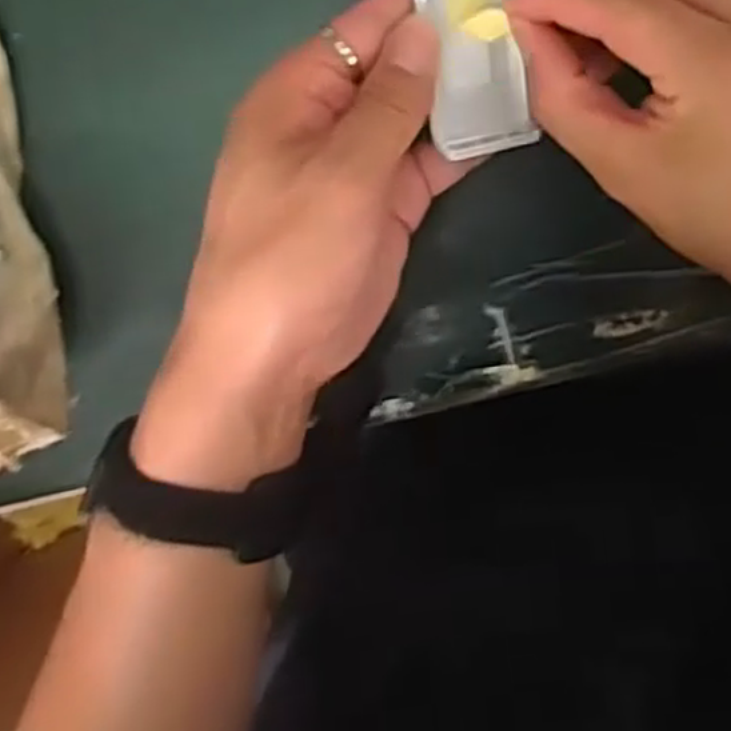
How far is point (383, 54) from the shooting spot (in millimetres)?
307

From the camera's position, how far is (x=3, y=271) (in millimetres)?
452

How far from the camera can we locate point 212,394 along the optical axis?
313 millimetres

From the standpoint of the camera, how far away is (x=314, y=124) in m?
0.30

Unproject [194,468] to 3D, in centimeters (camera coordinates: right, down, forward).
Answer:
(-5.2, 3.0, 32.5)

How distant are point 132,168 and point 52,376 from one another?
3.88 inches

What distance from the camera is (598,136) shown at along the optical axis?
29.4 centimetres

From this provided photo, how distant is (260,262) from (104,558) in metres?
0.12

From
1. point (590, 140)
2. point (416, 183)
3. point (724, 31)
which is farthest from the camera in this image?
point (416, 183)

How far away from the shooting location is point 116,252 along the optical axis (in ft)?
1.56

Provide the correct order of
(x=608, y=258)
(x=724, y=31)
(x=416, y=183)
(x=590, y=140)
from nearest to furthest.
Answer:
(x=724, y=31) → (x=590, y=140) → (x=416, y=183) → (x=608, y=258)

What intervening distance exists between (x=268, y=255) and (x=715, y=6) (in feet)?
0.49

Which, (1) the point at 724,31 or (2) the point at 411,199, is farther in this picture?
(2) the point at 411,199

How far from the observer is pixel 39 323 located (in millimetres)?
455

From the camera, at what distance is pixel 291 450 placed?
1.142ft

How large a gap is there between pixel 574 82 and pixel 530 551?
21.1 cm

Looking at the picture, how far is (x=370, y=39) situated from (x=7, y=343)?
230mm

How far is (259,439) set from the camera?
1.086ft

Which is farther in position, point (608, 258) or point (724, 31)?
point (608, 258)

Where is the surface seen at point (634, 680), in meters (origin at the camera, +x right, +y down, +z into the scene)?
(0.099, 0.114, 0.367)

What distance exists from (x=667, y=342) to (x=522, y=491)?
0.09 meters

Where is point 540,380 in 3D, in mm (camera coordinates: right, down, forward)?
(81, 7, 452)

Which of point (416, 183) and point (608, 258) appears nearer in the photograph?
point (416, 183)
